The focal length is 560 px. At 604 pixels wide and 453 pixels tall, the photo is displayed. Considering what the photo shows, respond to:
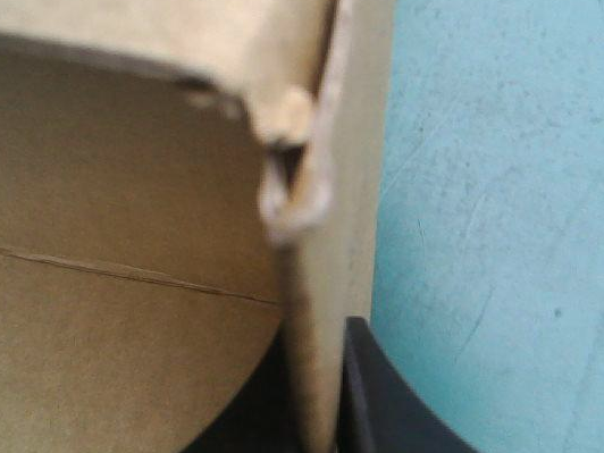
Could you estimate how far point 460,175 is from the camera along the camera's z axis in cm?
29.3

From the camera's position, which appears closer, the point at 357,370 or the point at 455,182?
the point at 357,370

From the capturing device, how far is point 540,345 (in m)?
0.270

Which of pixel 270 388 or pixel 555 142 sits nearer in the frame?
pixel 270 388

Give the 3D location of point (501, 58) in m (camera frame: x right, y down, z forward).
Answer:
(0.108, -0.091, 0.301)

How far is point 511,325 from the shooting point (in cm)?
27.4

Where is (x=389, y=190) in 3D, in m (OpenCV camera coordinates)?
(0.047, -0.019, 0.298)

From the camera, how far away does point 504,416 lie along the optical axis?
267mm

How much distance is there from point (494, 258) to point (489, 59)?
10.9cm

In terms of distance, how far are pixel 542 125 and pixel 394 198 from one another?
0.085 meters

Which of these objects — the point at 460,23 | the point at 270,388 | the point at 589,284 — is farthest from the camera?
the point at 460,23

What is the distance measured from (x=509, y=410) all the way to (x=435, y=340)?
46 mm

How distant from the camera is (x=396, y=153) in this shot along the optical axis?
0.301m

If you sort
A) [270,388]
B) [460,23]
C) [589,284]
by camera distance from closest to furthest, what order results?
[270,388] < [589,284] < [460,23]

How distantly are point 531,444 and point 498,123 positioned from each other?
6.26 inches

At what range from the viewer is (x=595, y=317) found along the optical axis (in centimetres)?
26.8

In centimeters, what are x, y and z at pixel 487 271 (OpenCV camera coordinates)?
(9.3, 2.3, 28.1)

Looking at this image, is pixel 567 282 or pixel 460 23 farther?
pixel 460 23

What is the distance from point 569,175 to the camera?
283mm

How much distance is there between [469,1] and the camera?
0.311 m

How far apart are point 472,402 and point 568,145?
138 mm

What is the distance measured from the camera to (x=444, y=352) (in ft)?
0.909

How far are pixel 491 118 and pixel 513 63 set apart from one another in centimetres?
3.4
